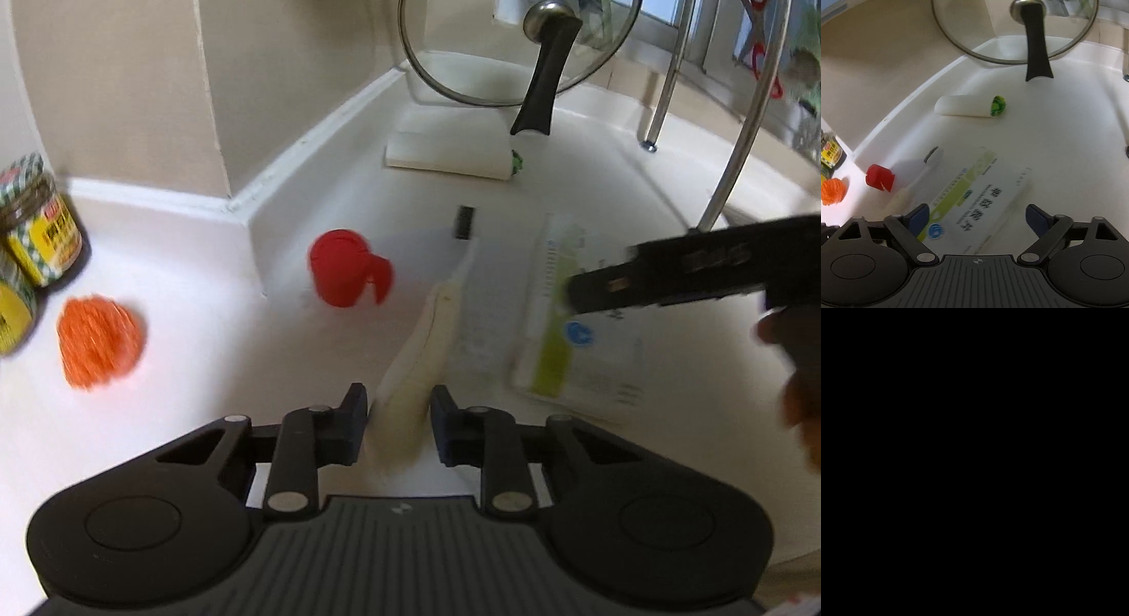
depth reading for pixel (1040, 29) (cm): 22.8
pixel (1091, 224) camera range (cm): 7.2
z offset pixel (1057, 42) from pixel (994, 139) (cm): 8.8
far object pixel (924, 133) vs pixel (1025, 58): pixel (1025, 58)
